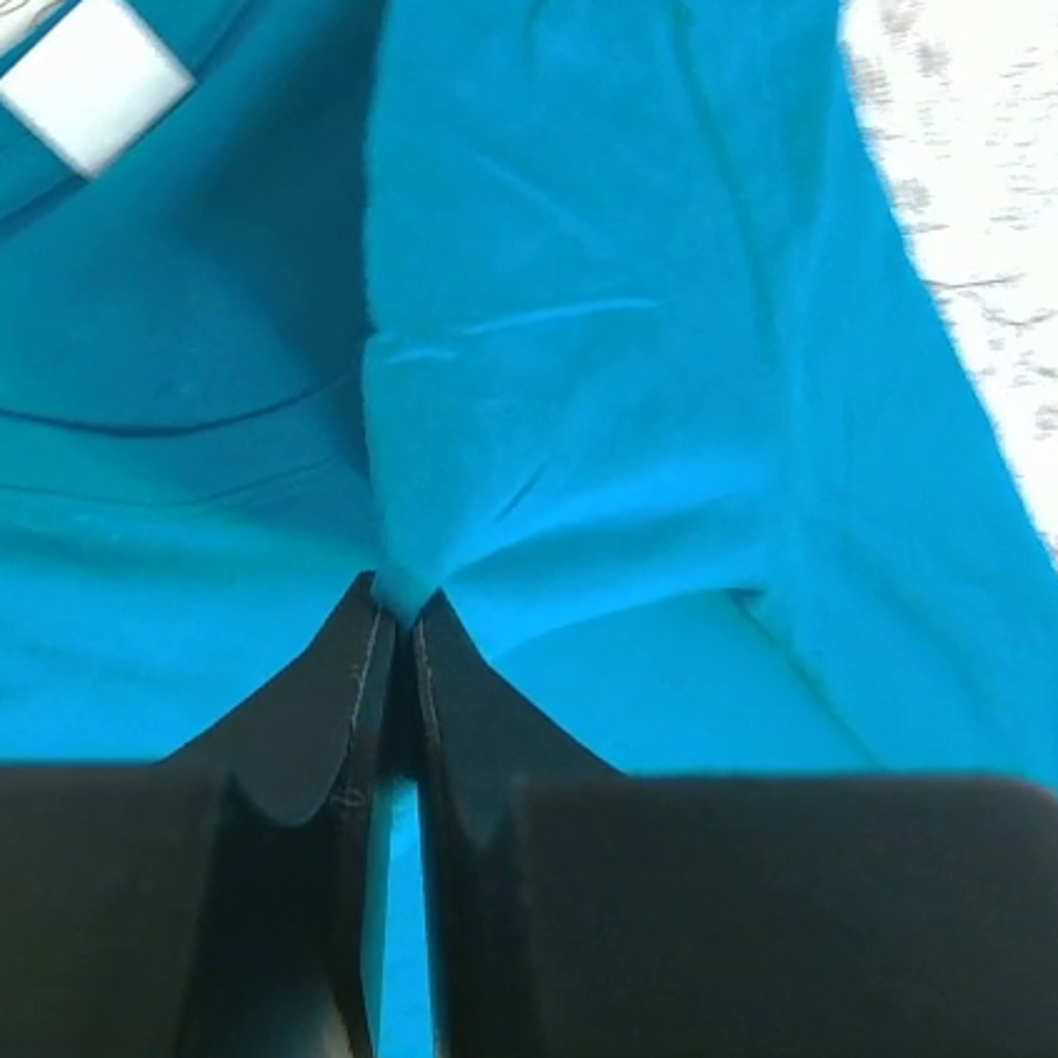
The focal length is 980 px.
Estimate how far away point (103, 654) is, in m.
0.242
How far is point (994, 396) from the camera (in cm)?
31.8
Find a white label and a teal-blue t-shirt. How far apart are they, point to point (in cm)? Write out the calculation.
White label: pixel (93, 86), depth: about 17.1 cm
Teal-blue t-shirt: pixel (501, 286), depth: about 21.2 cm
Offset in the image plane: about 8.0 cm
Depth offset = 21.2 - 17.1 = 4.1 cm
Total distance = sqrt(offset in the image plane^2 + depth offset^2) = sqrt(8.0^2 + 4.1^2) = 9.0 cm
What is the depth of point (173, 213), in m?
0.190
